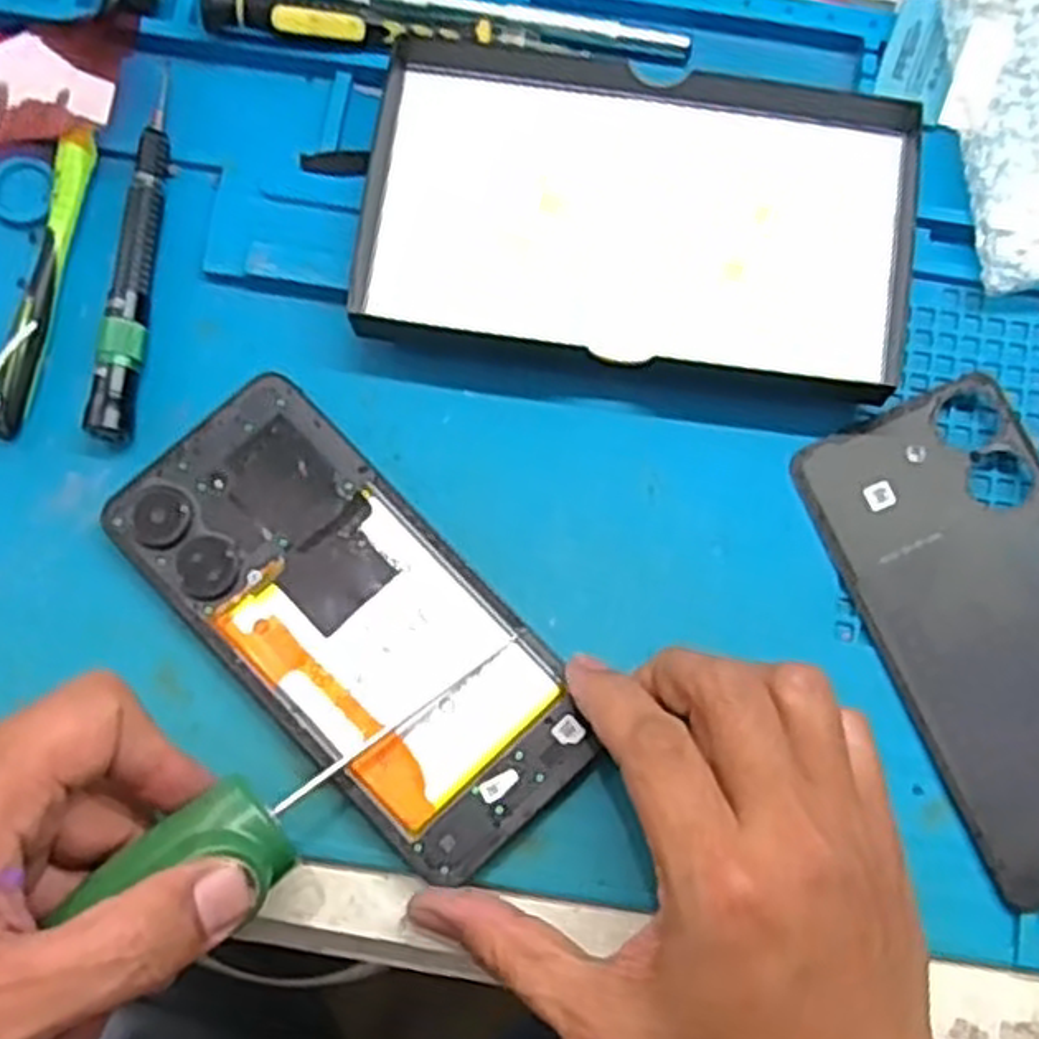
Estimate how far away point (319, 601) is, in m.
0.333
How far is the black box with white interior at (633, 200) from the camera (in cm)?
35.3
